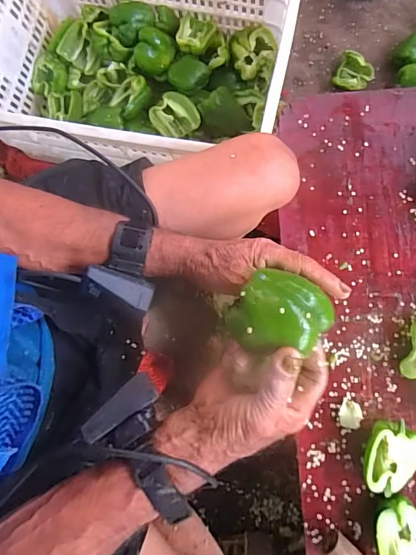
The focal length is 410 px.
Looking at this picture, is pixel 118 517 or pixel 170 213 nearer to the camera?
pixel 118 517

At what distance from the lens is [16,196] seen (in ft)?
1.347

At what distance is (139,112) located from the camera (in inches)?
31.33

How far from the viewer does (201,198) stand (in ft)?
1.456

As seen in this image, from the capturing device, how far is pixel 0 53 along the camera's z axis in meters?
0.721

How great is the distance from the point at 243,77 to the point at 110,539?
76.7 centimetres

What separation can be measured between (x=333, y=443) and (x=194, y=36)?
764 millimetres

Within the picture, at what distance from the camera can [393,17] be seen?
0.870 metres

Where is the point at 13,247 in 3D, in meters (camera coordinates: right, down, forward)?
(-0.191, -0.035, 0.423)

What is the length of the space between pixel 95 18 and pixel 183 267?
2.308 feet

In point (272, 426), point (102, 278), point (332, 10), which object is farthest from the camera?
point (332, 10)

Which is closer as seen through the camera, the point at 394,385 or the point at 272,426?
the point at 272,426

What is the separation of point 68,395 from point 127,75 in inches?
24.69

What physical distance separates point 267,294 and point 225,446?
13.1 cm

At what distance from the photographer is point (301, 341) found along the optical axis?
355 millimetres

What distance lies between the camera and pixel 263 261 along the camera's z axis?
1.291 ft

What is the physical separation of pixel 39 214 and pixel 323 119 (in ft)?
1.226

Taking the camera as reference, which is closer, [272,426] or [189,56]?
[272,426]

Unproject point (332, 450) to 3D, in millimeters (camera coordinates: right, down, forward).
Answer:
(156, 203, 543)

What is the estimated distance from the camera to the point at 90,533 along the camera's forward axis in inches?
15.24

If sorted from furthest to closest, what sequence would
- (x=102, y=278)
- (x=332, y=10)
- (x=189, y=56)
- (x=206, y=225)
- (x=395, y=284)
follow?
(x=332, y=10)
(x=189, y=56)
(x=395, y=284)
(x=206, y=225)
(x=102, y=278)

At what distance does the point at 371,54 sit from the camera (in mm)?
869

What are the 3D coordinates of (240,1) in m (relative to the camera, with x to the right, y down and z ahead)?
(0.064, -0.548, 0.720)
